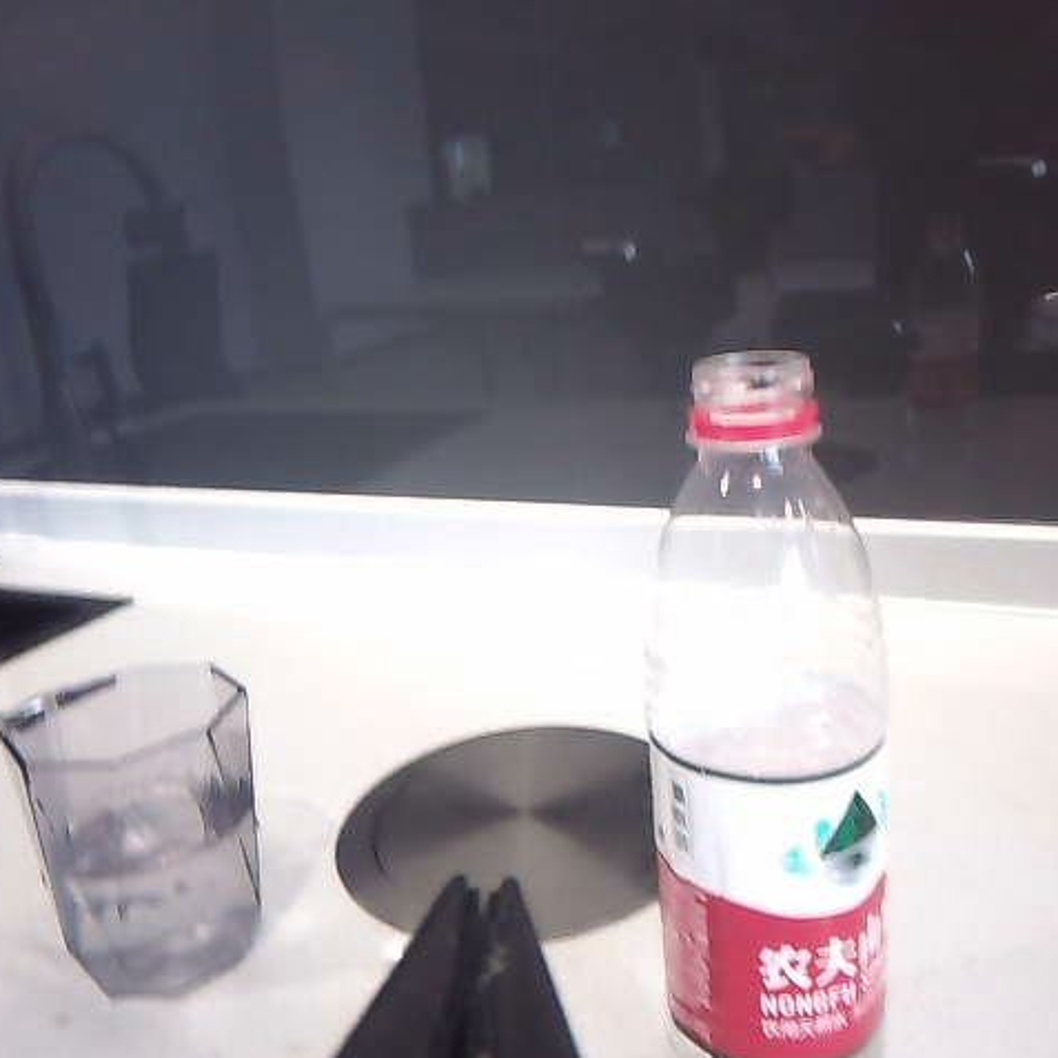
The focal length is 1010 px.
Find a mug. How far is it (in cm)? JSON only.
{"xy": [138, 823], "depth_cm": 33.9}
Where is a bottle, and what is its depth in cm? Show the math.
Pixel: (770, 735)
Opposite edges: (646, 707), (888, 707)
Size in pixels = 888 − 646 = 242 px
Physical size ≈ 6.3 cm
Depth = focal length × physical size / size in pixels = 1010 × 6.3 / 242 = 26.3 cm
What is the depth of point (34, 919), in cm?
41.2
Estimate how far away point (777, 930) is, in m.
0.262
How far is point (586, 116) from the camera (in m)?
0.676
